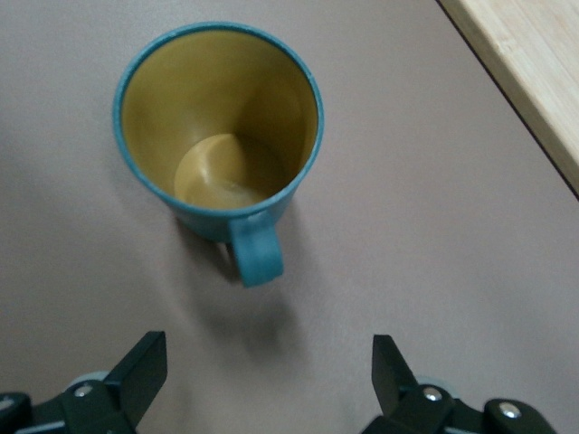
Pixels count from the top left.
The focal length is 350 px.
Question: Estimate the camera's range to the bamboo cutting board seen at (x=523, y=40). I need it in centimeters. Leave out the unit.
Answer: 27.0

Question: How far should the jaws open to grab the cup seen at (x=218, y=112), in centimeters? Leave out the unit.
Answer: 8.1

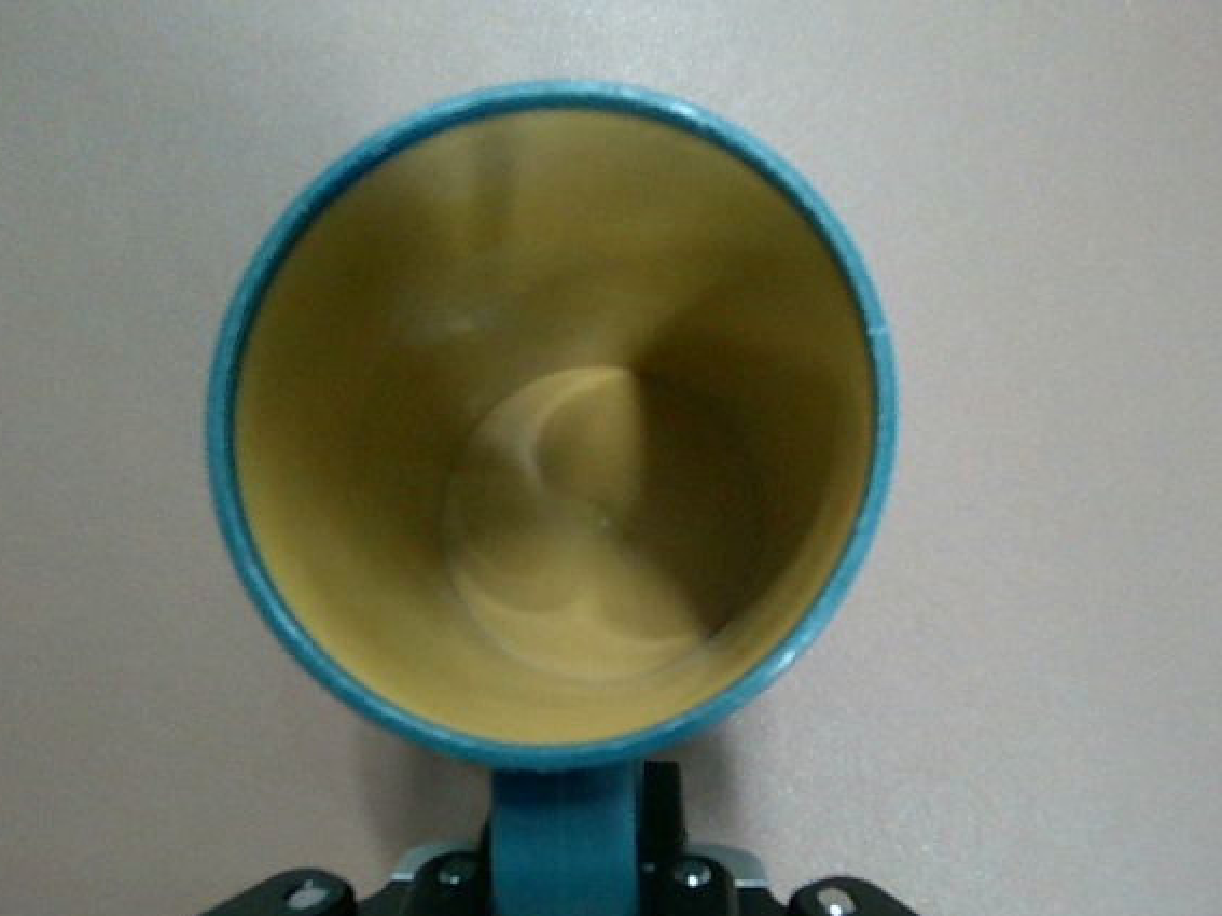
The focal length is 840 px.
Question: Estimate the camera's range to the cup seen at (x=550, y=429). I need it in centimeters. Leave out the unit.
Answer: 19.3

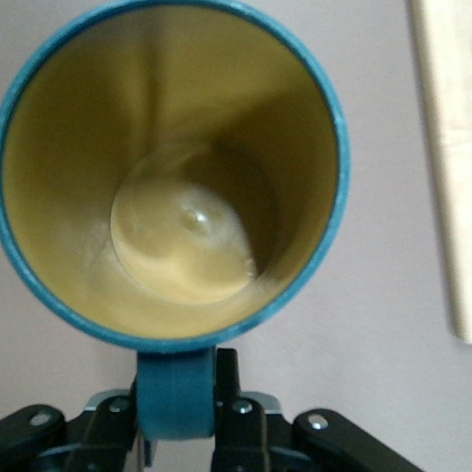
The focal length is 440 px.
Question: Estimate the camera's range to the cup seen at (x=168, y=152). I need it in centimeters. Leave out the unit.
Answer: 19.3

